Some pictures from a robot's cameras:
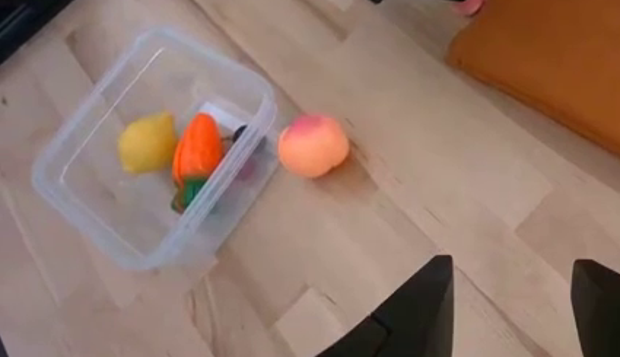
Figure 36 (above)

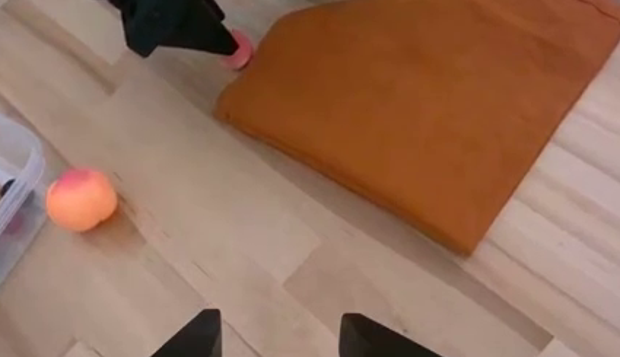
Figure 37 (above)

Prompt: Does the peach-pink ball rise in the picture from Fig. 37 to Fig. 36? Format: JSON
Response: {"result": "yes"}

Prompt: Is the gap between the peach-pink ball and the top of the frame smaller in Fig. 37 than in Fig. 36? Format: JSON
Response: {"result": "no"}

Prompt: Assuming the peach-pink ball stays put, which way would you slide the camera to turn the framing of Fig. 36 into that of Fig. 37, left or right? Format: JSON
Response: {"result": "right"}

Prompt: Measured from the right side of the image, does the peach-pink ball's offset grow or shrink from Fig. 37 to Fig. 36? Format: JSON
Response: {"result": "shrink"}

